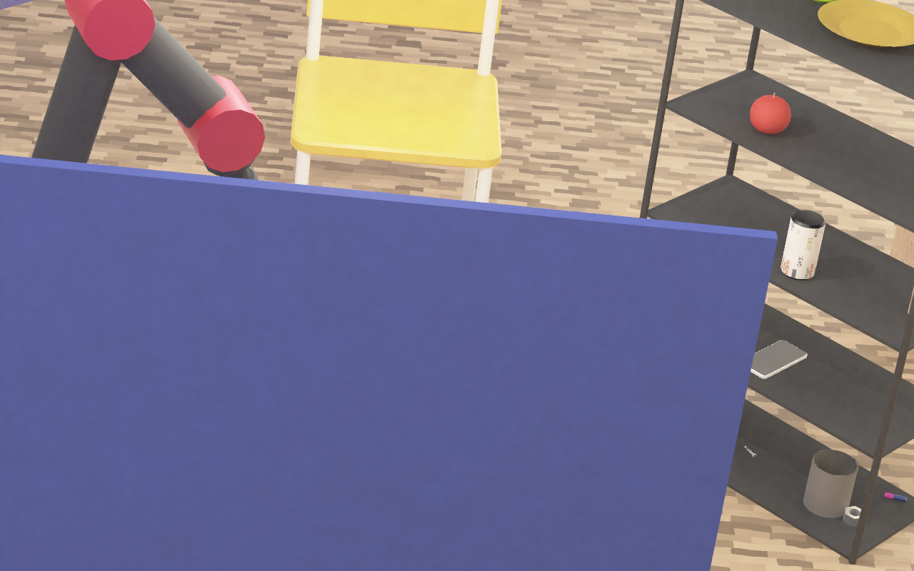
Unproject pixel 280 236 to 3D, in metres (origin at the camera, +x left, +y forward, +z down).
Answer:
(0.224, 2.986, -0.062)

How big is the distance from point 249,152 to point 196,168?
2.216 m

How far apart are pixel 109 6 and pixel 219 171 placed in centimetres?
33.4

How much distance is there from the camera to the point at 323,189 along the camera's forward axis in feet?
9.726

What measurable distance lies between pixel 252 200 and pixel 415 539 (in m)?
0.571

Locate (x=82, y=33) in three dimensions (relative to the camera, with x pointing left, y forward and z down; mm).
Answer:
(526, 3287, -354)

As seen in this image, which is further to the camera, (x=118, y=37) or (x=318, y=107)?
(x=318, y=107)

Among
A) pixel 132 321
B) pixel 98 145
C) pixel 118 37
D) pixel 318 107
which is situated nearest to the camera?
pixel 132 321

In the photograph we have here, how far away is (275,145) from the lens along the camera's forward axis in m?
5.767

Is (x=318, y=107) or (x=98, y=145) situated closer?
(x=318, y=107)

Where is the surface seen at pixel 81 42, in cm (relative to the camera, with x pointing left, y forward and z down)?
(53.1, 331.6, -34.4)

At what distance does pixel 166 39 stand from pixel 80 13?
0.133 meters

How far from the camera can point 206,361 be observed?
308.5cm

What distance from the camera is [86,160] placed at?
3412 millimetres

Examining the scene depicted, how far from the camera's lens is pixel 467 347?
3069mm

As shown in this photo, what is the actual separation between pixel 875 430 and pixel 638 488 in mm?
1439

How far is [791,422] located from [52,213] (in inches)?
92.97

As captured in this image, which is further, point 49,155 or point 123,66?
point 123,66

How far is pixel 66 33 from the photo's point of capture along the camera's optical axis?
617.7cm

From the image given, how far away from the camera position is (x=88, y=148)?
3400 millimetres

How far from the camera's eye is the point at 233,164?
11.281 ft

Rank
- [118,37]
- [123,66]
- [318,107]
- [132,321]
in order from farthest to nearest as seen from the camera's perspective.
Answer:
1. [123,66]
2. [318,107]
3. [118,37]
4. [132,321]

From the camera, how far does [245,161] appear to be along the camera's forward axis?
3.443 meters
